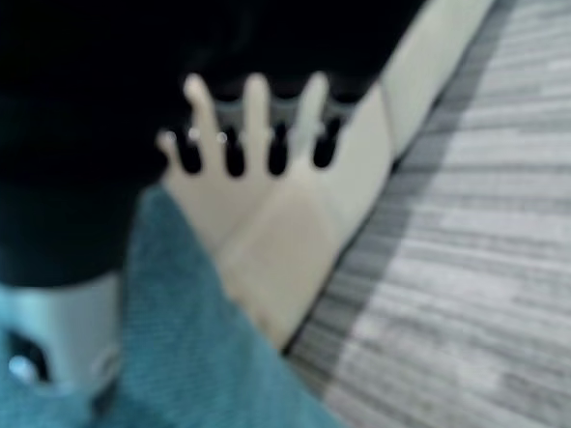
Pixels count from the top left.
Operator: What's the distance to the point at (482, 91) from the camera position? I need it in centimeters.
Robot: Estimated at 75.9 centimeters.
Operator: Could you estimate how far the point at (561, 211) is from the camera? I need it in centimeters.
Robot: Approximately 46.8 centimeters.
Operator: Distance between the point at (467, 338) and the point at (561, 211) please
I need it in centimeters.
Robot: About 24.3 centimeters, straight-line.
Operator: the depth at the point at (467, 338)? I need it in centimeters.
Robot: Depth: 39.9 centimeters.
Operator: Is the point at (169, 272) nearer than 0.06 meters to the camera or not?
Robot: no
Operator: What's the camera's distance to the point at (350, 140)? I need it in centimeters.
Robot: Close to 44.1 centimeters.
